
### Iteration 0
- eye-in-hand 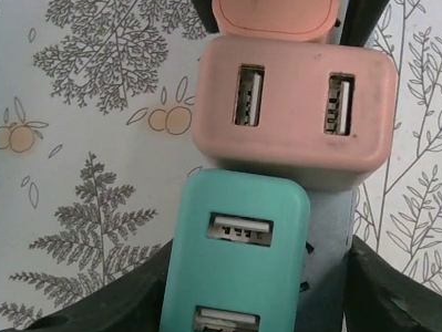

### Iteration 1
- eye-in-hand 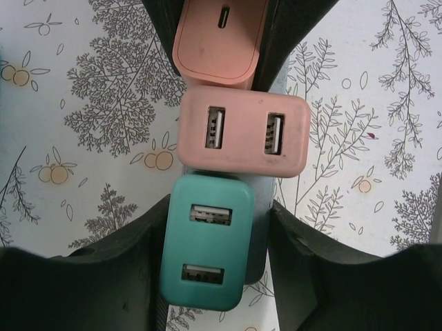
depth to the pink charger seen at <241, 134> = 8.0 centimetres
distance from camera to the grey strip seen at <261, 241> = 11.5 centimetres
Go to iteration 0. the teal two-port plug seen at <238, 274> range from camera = 8.1 centimetres
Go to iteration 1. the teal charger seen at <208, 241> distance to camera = 8.2 centimetres
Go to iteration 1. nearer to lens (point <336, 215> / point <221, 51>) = Point <221, 51>
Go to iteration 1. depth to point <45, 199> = 15.1 centimetres
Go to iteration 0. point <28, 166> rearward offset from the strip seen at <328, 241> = 5.3 centimetres
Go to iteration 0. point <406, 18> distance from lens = 16.0 centimetres
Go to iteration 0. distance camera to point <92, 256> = 16.1 centimetres
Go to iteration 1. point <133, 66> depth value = 15.9 centimetres
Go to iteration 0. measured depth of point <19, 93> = 17.5 centimetres
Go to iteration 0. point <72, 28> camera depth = 17.7 centimetres
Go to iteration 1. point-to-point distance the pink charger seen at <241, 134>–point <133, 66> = 11.0 centimetres
